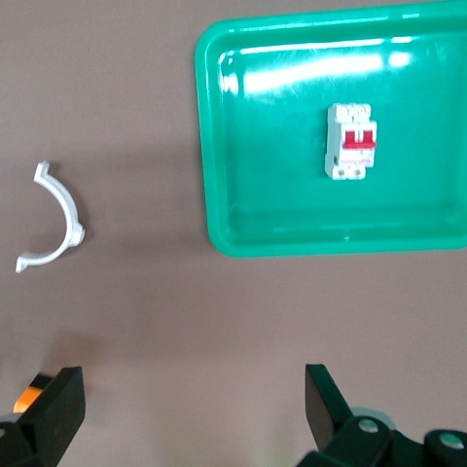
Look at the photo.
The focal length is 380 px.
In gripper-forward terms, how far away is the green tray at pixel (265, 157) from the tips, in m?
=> I'd say 0.304 m.
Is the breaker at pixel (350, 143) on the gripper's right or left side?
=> Should be right.
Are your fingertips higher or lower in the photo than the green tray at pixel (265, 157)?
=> The fingertips are lower in the photo.
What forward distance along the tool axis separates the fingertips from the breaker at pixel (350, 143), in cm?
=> 22.7 cm ahead.
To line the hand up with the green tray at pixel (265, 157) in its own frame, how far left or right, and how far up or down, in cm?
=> It's 6.9 cm right and 11.9 cm up.
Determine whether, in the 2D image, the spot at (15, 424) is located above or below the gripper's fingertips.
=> The spot at (15, 424) appears below the gripper's fingertips in the 2D image.
